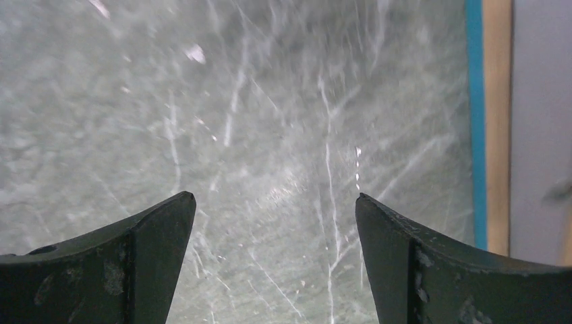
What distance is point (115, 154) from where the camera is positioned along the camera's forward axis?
0.798 feet

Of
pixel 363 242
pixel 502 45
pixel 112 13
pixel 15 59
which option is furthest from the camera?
pixel 15 59

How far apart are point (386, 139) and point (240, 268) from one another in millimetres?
182

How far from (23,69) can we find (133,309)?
0.232 m

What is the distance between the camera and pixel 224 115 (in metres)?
0.219

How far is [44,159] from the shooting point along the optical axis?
25.3 centimetres

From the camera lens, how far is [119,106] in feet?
0.737

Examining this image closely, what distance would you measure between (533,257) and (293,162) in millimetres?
218

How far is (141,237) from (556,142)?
0.263 m

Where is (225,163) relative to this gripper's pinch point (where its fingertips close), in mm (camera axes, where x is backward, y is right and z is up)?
(-86, -42, 18)

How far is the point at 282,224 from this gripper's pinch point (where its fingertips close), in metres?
0.111

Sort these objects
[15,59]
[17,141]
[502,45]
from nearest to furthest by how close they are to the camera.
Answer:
[502,45] → [15,59] → [17,141]

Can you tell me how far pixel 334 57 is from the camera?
7.63 inches

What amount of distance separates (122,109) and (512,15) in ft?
0.896

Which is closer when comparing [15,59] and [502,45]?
[502,45]

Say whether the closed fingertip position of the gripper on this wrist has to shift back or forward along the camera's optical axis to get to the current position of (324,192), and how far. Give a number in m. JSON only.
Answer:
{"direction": "forward", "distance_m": 0.088}

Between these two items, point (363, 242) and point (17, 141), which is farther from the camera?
point (17, 141)

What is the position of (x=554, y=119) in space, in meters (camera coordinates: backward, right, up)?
(-0.196, 0.183, 0.030)

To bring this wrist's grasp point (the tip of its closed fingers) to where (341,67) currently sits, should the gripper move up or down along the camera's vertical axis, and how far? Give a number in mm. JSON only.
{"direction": "up", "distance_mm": 83}

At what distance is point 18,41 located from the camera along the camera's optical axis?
21.1cm

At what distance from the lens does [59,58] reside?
21.3 cm

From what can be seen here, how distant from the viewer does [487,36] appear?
0.168m

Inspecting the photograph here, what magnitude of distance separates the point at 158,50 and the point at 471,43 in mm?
206

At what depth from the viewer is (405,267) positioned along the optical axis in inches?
3.45

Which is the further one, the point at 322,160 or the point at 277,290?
the point at 277,290

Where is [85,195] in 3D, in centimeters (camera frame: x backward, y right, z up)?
(-26.4, -18.3, -2.9)

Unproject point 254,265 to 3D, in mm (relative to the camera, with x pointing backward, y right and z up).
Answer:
(-278, -29, -97)
